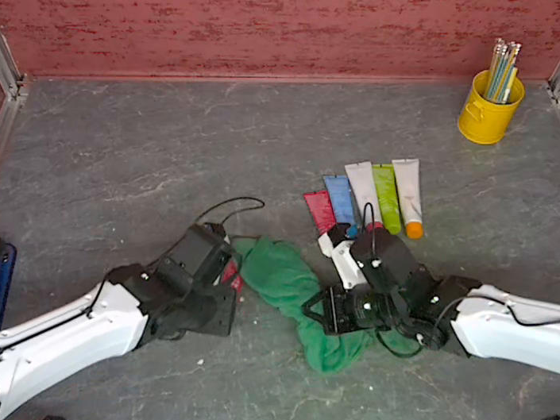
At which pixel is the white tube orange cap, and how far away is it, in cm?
(407, 173), 107.8 cm
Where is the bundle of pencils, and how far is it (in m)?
(504, 65), 1.059 m
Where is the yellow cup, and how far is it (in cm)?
(483, 120), 108.1 cm
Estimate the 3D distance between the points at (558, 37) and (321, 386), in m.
0.843
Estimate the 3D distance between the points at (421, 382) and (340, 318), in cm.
19.4
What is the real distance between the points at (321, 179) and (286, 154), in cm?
9.4
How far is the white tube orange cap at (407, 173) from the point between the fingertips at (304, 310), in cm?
35.6
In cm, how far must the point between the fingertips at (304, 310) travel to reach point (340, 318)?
10.4
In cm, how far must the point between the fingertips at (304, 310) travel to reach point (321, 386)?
10.8
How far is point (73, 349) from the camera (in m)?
0.519
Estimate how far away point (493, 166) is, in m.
1.101
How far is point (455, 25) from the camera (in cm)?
114.7
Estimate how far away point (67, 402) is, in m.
0.825
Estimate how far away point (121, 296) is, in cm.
59.4
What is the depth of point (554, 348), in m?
0.522
